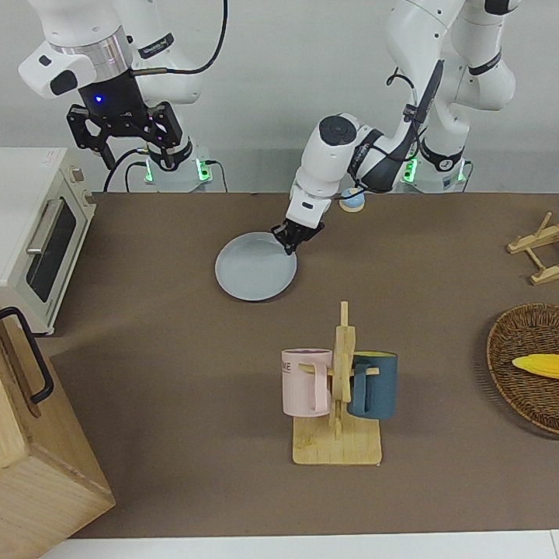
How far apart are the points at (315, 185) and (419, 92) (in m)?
0.25
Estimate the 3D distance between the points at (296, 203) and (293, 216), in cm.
2.8
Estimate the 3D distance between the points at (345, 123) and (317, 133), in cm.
5.7
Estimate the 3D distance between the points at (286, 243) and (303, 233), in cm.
4.6
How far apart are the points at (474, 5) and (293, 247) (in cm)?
63.0
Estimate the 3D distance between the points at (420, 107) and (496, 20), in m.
0.32
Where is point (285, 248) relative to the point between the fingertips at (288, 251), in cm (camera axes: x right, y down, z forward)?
-0.6, -0.6, -2.3
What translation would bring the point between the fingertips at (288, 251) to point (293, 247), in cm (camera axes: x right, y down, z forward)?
1.2, -0.9, -2.2
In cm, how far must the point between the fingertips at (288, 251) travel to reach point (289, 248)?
2.8
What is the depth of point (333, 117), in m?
0.85
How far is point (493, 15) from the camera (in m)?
0.98
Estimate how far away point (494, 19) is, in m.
0.99
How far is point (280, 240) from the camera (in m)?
1.03
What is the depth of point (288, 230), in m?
1.02
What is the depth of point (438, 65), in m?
0.85
